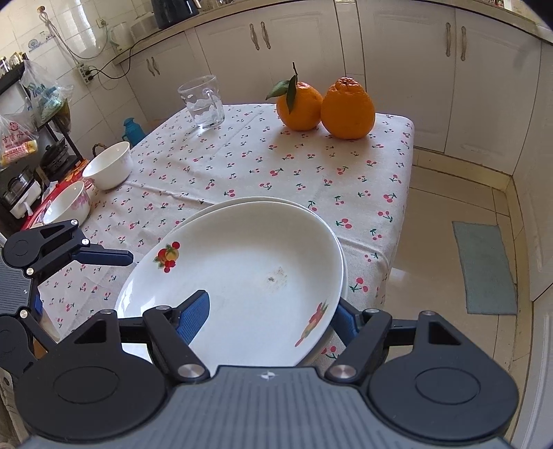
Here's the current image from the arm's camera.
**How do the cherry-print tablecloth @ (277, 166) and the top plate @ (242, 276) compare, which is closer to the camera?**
the top plate

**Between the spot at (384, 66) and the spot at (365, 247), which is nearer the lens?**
the spot at (365, 247)

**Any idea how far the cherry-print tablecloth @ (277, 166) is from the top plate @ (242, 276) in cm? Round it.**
around 20 centimetres

